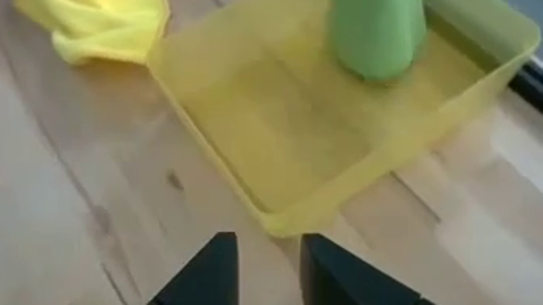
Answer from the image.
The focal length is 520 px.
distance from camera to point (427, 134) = 422 millimeters
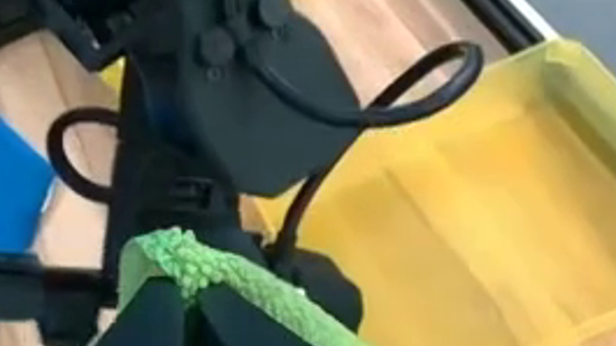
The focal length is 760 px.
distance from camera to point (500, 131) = 625 millimeters
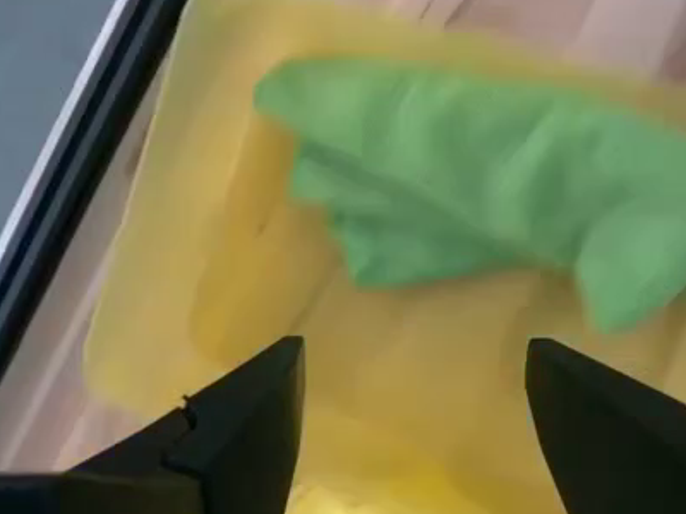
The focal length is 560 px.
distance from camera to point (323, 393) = 285 millimeters
